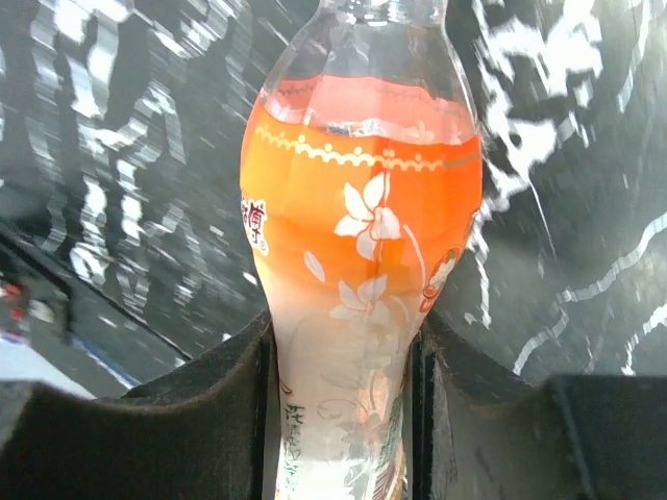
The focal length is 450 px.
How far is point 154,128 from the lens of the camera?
0.273 metres

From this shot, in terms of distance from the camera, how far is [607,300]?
0.182 meters

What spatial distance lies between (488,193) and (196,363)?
0.144 m

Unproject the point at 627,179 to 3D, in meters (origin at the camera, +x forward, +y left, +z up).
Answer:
(0.163, -0.113, 0.027)

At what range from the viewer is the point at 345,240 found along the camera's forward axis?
0.086 metres

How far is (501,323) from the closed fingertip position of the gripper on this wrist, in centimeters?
9.8

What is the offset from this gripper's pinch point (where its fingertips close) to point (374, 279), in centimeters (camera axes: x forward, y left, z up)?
(-6.0, -0.3, 1.3)

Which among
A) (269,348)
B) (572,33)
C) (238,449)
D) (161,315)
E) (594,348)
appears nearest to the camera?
(238,449)

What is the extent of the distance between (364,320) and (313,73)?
5.1cm

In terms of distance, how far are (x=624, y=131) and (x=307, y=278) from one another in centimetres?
14.0

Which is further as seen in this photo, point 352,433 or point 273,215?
point 352,433

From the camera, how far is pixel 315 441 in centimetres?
11.6

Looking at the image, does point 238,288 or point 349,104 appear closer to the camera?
point 349,104

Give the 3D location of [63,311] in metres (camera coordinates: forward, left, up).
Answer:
(0.400, 0.227, -0.052)

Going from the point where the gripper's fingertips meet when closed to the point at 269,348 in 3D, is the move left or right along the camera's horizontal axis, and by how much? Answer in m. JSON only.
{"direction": "left", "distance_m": 0.020}

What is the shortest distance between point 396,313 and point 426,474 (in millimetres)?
33

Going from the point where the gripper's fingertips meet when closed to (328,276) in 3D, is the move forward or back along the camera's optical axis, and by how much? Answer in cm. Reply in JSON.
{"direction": "back", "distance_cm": 5.9}

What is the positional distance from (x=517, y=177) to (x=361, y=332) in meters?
0.121

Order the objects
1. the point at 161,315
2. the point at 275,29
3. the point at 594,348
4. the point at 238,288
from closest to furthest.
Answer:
the point at 594,348 < the point at 275,29 < the point at 238,288 < the point at 161,315

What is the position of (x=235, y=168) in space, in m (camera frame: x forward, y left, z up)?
(0.255, 0.053, 0.045)

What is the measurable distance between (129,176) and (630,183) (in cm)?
27.8

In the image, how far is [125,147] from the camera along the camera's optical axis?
0.956 ft

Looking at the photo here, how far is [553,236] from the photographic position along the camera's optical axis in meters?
0.184

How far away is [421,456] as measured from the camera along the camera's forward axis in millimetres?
80

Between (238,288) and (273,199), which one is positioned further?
(238,288)

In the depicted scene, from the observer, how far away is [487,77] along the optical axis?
0.574ft

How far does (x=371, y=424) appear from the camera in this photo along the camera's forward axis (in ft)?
0.373
